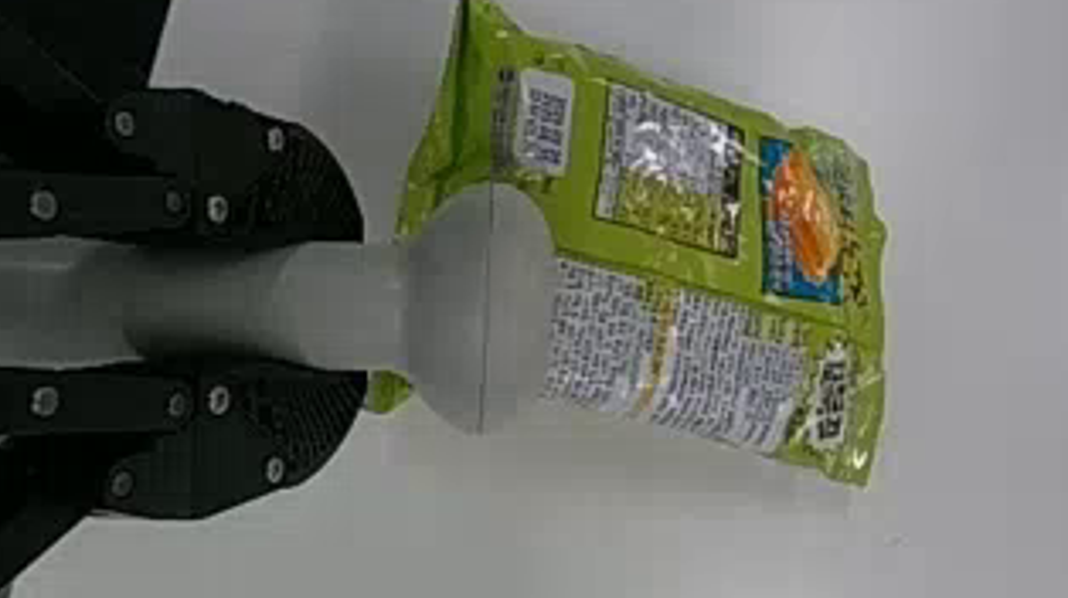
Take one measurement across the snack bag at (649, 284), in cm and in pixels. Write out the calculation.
Physical size ≈ 13.6 cm
Opposite edges: (612, 411), (705, 95)
Size in pixels = √((705 − 612)² + (411 − 95)²) = 329 px
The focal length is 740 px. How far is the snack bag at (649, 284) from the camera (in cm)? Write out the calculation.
Depth = focal length × physical size ÷ size in pixels = 740 × 13.6 ÷ 329 = 30.6 cm
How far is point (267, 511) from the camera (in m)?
0.28
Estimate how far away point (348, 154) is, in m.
0.30
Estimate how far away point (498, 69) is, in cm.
27.4
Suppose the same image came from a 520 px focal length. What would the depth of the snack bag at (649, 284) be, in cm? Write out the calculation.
Depth = focal length × physical size ÷ size in pixels = 520 × 13.6 ÷ 329 = 21.5 cm
